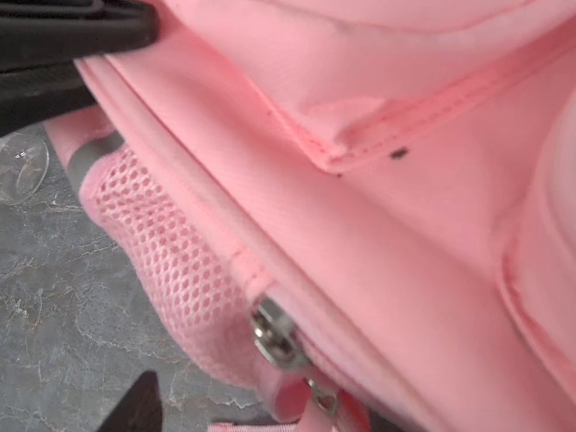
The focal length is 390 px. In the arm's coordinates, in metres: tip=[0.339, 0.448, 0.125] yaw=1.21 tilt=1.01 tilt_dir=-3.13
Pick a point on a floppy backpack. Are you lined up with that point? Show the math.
Floppy backpack: pixel (449, 103)
Where the gripper would land if lowered straight down: (378, 390)
Error right in the picture ≈ 0.054 m
Error up in the picture ≈ 0.059 m
Picture right, in the arm's axes = (cos(yaw), sin(yaw)) = (cos(1.21), sin(1.21)) = (0.353, 0.936)
Picture up, in the arm's axes = (-sin(yaw), cos(yaw)) = (-0.936, 0.353)
Move = error right × picture right + error up × picture up = 0.054 × (0.353, 0.936) + 0.059 × (-0.936, 0.353) = (-0.036, 0.071) m
New position = tip + move = (0.339, 0.448) + (-0.036, 0.071) = (0.303, 0.519) m
Length of the move = √((-0.036)² + 0.071²) = 0.080 m
Lined up (within 0.02 m)? 0.080 ≥ 0.02, so no
